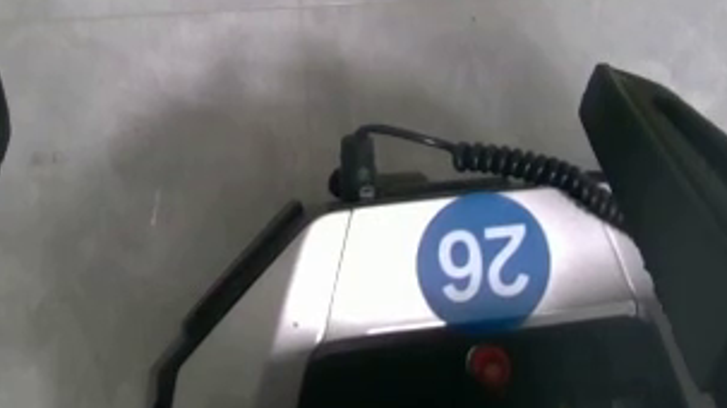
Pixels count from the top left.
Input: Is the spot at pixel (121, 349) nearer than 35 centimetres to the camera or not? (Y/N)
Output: N
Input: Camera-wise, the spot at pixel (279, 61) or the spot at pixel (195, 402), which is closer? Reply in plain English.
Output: Depth-wise, of the spot at pixel (279, 61) and the spot at pixel (195, 402), the nearer is the spot at pixel (195, 402).
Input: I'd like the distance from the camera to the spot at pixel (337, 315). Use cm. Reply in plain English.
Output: The spot at pixel (337, 315) is at a depth of 53.7 centimetres.
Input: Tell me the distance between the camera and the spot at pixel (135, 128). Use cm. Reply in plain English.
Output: The distance from the camera to the spot at pixel (135, 128) is 71.4 centimetres.
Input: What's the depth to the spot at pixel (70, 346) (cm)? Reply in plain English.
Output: The spot at pixel (70, 346) appears at a camera distance of 71.6 centimetres.
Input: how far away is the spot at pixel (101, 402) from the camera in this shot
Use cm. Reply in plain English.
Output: Measured from the camera, the spot at pixel (101, 402) is 73.1 centimetres away.
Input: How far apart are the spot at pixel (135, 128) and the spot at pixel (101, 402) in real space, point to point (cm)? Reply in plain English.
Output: The direct distance between the spot at pixel (135, 128) and the spot at pixel (101, 402) works out to 26.2 centimetres.
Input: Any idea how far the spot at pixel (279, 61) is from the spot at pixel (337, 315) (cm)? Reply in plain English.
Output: Between the spot at pixel (279, 61) and the spot at pixel (337, 315), the distance is 30.7 centimetres.
